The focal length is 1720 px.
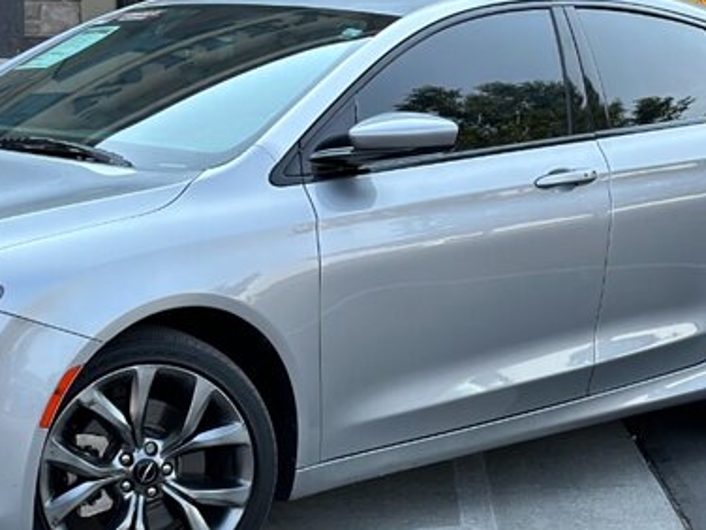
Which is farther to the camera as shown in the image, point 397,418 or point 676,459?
point 676,459

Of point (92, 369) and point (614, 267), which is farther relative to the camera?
point (614, 267)

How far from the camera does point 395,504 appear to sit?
18.7 ft

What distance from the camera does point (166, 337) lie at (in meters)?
4.54

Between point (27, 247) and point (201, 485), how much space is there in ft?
2.76

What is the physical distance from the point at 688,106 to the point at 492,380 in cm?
141

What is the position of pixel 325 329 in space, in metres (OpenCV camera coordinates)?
(-0.08, 0.18, 4.82)

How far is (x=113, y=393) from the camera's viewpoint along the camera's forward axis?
447 cm

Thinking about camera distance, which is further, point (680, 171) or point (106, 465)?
point (680, 171)

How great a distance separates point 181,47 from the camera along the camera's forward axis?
5.56 metres

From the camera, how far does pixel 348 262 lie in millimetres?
4867

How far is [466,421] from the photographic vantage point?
5253 millimetres

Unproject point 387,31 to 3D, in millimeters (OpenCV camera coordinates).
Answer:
(105, -711, 5275)

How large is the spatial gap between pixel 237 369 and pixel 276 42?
1.22m

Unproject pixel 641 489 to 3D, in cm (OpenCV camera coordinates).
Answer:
(98, 77, 594)

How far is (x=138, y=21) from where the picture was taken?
599cm

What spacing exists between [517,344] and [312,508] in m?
0.88

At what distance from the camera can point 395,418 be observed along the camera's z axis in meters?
5.04

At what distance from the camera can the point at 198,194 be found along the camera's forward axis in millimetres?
4680

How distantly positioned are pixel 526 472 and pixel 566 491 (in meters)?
0.23

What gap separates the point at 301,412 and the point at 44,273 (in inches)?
35.5
